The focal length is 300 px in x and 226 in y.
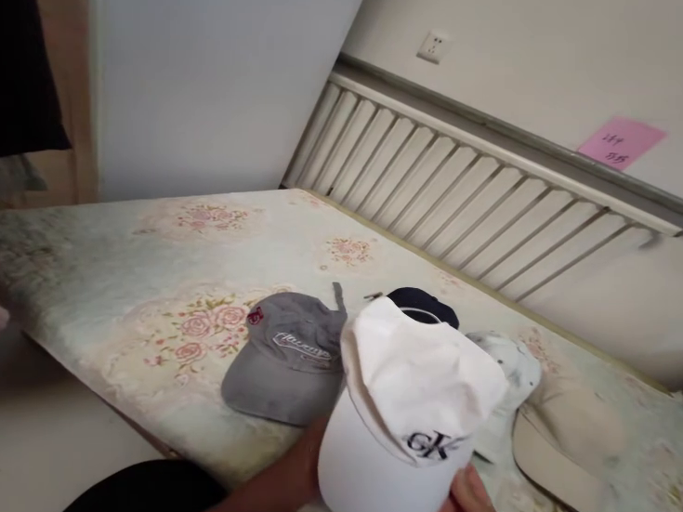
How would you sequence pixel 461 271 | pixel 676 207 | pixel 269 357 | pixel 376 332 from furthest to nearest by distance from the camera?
1. pixel 461 271
2. pixel 676 207
3. pixel 269 357
4. pixel 376 332

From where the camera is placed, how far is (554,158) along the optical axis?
2.528 feet

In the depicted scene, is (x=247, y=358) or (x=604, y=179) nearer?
(x=247, y=358)

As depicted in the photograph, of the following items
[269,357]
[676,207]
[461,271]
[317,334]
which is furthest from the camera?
[461,271]

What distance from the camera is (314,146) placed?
1.182m

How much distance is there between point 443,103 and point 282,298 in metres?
0.901

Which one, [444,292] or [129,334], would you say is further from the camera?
[444,292]

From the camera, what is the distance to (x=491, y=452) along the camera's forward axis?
16.91 inches

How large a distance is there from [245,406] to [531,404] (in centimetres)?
50.9

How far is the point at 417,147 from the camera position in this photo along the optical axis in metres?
0.980

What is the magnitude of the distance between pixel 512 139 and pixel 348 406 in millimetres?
966

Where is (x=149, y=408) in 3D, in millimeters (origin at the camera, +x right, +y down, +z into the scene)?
(-216, 231, 368)

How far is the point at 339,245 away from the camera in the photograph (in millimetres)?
871

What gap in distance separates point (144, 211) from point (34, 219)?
16.5cm

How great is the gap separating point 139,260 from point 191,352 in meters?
0.246

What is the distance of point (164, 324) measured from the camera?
0.465 m

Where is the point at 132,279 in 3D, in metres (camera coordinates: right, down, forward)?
(-0.330, 0.050, 0.512)

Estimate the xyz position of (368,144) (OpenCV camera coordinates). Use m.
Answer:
(0.102, -0.544, 1.081)

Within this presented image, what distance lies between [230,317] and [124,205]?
422 millimetres

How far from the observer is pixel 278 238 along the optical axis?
78.7cm

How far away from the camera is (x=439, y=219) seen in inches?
41.34

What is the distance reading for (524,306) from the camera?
99.8 centimetres

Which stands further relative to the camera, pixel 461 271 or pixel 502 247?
pixel 461 271
